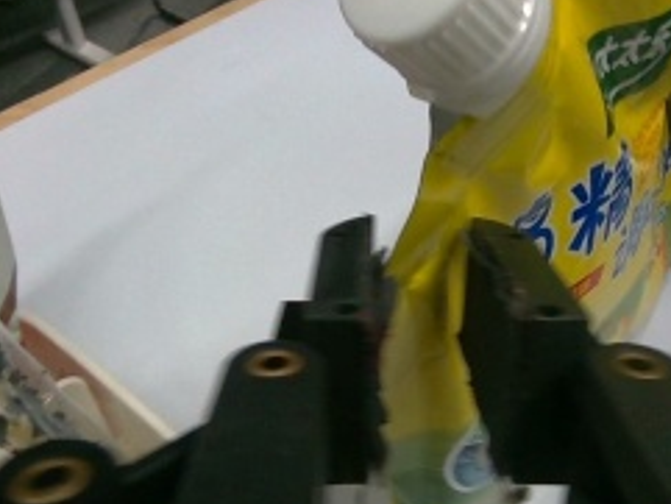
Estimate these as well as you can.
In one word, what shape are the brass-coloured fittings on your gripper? Round
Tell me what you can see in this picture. My black gripper fingers are on either side of a yellow pouch with blue Chinese lettering and a white cap, with a white table behind it and part of a pale container at the lower left.
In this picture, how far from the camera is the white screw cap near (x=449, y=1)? I'd say 3.3 in.
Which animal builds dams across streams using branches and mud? The beaver
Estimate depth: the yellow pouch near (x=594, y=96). The depth is 4.3 in.
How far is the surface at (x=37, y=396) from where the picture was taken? Around 5.9 in.
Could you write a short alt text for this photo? A black robotic gripper closes around a yellow pouch with a white cap above a white tabletop.
